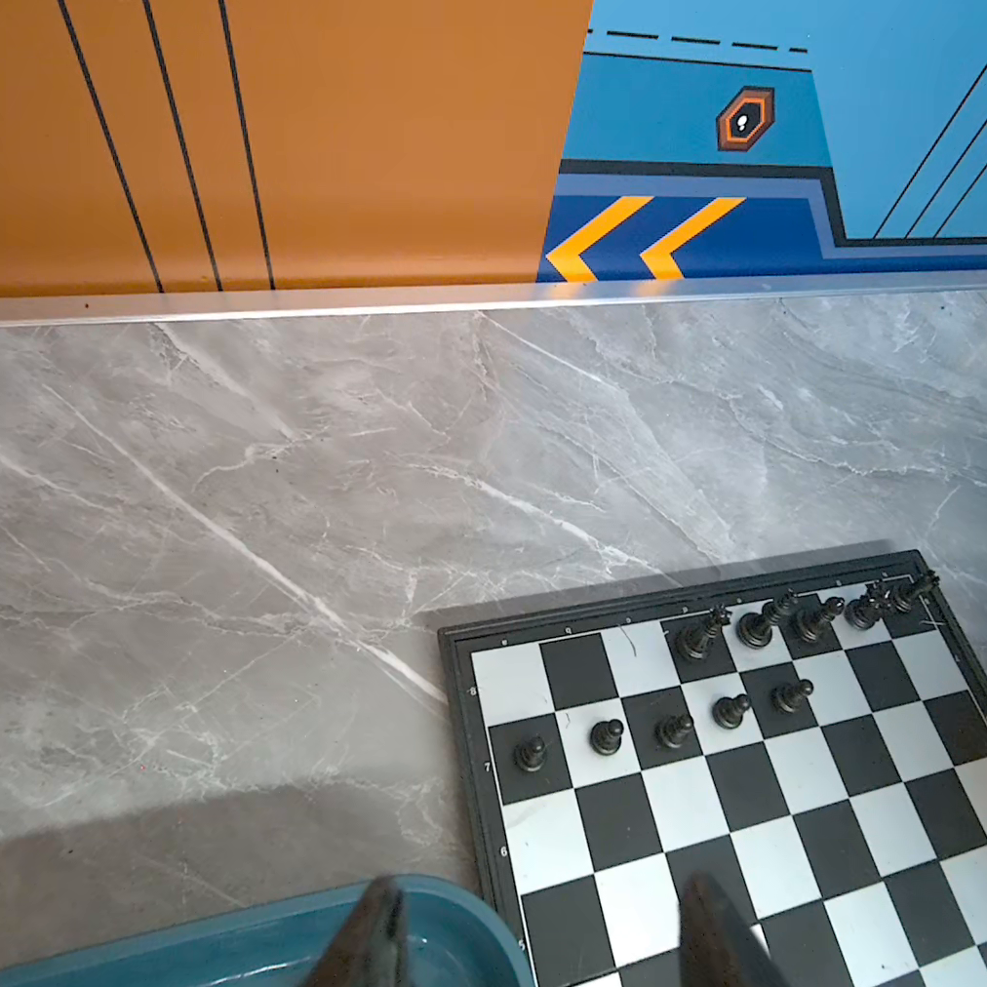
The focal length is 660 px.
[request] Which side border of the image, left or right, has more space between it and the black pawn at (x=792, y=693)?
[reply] left
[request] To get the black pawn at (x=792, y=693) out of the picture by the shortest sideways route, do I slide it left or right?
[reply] right
